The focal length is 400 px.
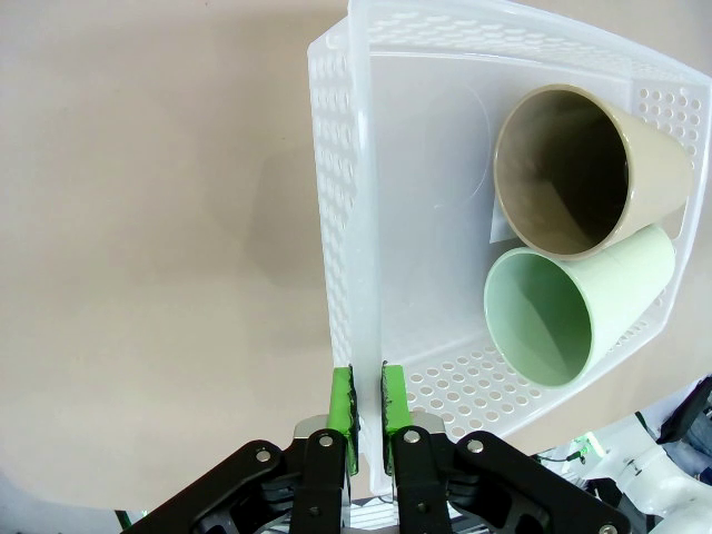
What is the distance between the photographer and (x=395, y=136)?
19.2cm

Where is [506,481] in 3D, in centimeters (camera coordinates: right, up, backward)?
(3.7, -5.1, -8.5)

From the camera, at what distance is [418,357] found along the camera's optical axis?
0.832 ft

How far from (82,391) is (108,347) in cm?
5.7

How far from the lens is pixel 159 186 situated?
8.29 inches

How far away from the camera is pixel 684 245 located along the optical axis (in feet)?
0.774

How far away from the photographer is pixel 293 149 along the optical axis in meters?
0.219

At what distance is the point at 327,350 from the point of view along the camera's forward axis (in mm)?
287

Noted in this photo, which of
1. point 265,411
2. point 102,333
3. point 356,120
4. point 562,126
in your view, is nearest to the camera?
point 356,120

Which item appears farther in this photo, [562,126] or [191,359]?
[191,359]

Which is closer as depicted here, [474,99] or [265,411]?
[474,99]

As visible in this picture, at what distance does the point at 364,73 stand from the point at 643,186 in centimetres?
14.3

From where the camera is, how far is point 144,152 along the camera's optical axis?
20.0 centimetres

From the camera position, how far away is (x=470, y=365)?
0.245 metres

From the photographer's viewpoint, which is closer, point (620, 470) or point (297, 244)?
point (297, 244)

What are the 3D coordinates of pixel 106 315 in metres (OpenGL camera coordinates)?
(-0.170, -0.029, -0.237)

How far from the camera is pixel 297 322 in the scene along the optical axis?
271 millimetres

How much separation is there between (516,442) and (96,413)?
42.5 cm

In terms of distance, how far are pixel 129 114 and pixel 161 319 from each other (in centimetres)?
13.4

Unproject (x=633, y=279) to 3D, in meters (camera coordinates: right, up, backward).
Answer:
(0.158, -0.004, -0.192)

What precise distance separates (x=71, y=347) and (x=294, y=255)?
182mm

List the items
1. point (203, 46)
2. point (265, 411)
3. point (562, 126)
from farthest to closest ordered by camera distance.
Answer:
point (265, 411) → point (562, 126) → point (203, 46)

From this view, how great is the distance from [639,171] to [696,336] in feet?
1.598
